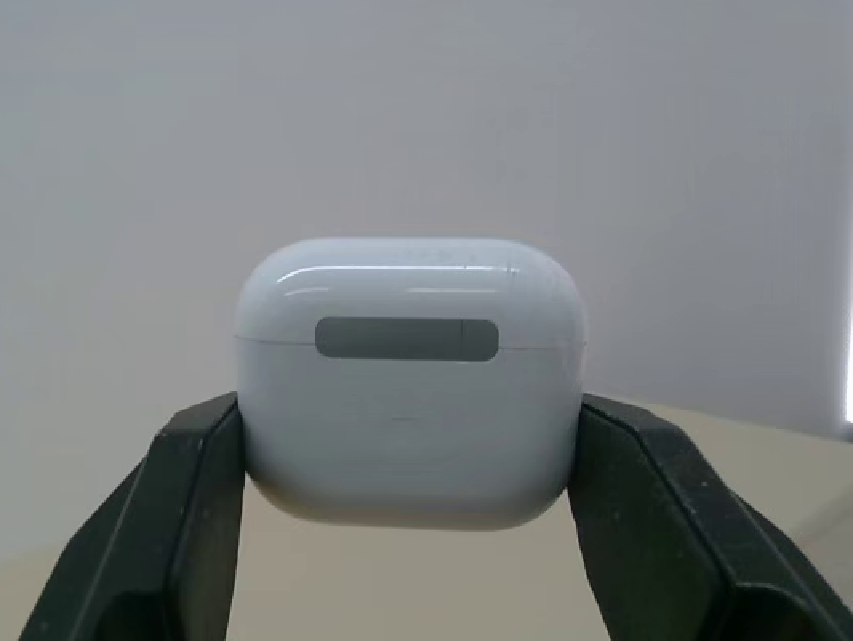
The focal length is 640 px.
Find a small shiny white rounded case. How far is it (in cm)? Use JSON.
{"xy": [410, 369], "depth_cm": 8.5}
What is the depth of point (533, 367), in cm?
8.3
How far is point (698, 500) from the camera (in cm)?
6.5
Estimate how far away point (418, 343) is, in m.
0.084
